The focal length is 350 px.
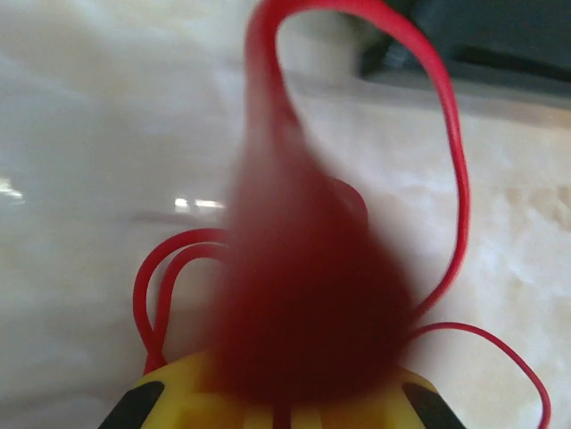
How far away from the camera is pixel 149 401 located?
0.058 meters

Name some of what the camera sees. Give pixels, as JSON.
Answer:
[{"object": "red cables", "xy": [461, 179]}]

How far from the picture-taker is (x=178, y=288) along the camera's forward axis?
0.085 m

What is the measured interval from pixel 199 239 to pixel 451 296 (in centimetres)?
9.5

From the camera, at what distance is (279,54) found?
9.1 cm

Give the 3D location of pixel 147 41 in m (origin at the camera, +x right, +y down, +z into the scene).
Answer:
(-0.029, -0.039, 0.077)

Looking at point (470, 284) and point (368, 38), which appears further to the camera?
point (470, 284)

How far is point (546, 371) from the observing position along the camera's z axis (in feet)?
0.524

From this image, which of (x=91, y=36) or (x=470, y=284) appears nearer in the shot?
(x=91, y=36)

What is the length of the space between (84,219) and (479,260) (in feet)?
0.433

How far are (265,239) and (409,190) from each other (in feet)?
0.173

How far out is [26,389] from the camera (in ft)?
0.242

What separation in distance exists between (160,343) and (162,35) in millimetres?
72

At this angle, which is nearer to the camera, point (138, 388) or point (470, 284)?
point (138, 388)

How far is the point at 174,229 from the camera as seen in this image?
0.083 meters

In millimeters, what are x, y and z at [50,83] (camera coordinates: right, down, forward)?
(-46, -27, 70)

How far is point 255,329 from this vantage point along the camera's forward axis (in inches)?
3.58

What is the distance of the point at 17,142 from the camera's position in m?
0.069
